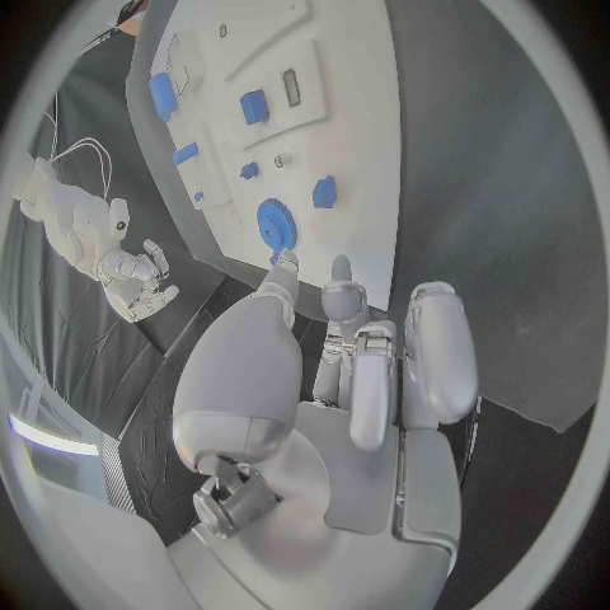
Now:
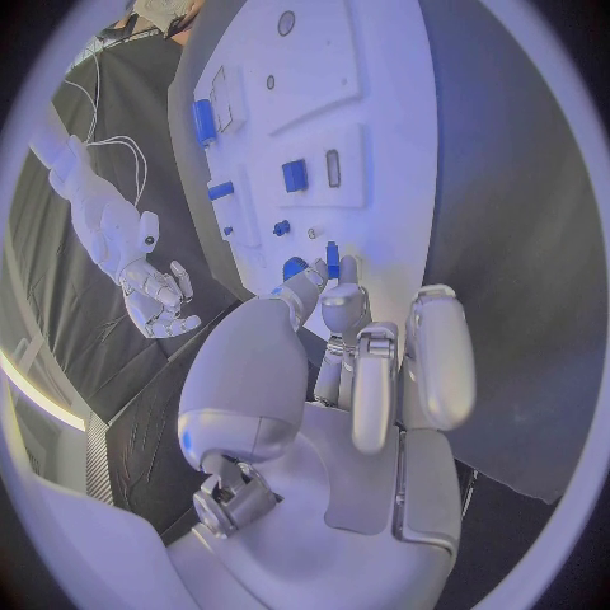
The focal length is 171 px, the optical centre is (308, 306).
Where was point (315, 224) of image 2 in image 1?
[282, 152]
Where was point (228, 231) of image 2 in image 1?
[198, 197]
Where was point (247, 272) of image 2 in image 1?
[224, 236]
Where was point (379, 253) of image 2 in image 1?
[350, 163]
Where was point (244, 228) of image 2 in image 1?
[213, 186]
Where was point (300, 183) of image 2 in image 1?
[261, 114]
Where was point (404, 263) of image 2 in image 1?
[379, 167]
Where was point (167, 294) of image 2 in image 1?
[142, 268]
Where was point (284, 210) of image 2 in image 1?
[249, 150]
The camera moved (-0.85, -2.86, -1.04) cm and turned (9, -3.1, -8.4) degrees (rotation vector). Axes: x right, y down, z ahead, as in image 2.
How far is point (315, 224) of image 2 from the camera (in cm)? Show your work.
In image 1: (282, 152)
Lens distortion: too large to triangulate
Depth by eye ≈ 16.6 cm
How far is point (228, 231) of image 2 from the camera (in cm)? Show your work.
In image 1: (198, 197)
Lens distortion: too large to triangulate
Depth by eye ≈ 27.5 cm
